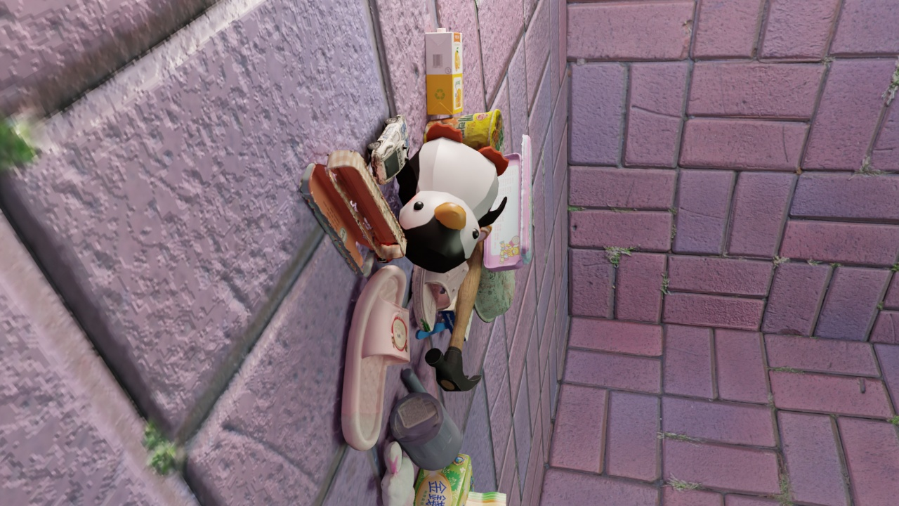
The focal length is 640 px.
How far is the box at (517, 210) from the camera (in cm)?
109.5
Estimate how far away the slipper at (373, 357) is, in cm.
76.1
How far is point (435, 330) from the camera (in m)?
1.05
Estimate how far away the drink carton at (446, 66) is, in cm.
96.6
